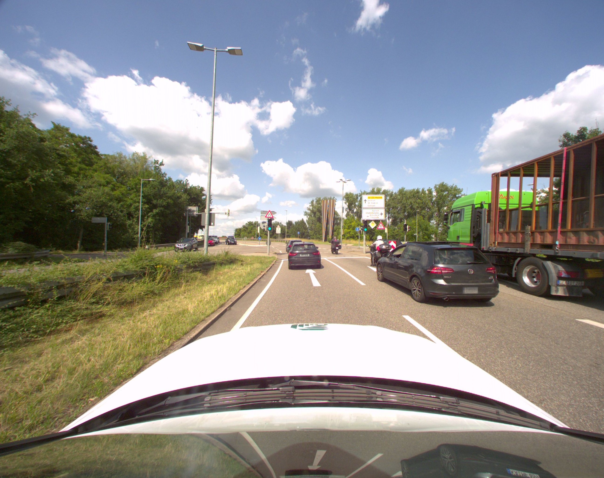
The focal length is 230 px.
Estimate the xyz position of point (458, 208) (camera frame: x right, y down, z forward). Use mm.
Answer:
(6989, -1333, 10402)

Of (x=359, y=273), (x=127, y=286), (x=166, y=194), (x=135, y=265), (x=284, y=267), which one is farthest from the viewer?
(x=166, y=194)

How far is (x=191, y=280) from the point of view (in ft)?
23.4

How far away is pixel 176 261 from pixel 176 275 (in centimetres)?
81

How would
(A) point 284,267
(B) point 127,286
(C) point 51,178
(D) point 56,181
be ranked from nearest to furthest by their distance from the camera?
(B) point 127,286
(A) point 284,267
(C) point 51,178
(D) point 56,181

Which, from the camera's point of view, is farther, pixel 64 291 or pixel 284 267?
pixel 284 267

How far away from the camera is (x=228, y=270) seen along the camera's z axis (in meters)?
9.60

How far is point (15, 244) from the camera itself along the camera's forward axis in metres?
12.6

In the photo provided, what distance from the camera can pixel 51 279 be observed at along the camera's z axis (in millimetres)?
3616

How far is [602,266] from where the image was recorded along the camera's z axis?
5.86 metres

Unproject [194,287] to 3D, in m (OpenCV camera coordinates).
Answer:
(-3.14, 1.38, 6.33)

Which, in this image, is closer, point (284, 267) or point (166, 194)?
point (284, 267)

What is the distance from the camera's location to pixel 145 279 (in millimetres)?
5454

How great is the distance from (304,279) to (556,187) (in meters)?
7.63

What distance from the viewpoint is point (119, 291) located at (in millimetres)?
4306

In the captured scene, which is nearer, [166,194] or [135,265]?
[135,265]

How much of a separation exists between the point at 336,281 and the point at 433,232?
8278cm

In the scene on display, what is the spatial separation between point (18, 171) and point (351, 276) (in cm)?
2048

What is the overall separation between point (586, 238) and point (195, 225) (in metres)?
62.6

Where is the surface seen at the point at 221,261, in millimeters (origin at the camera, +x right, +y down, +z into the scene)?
(-4050, 1125, 10761)

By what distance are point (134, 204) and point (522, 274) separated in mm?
38416

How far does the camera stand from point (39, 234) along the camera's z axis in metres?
23.3

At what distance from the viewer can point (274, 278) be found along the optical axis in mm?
9115
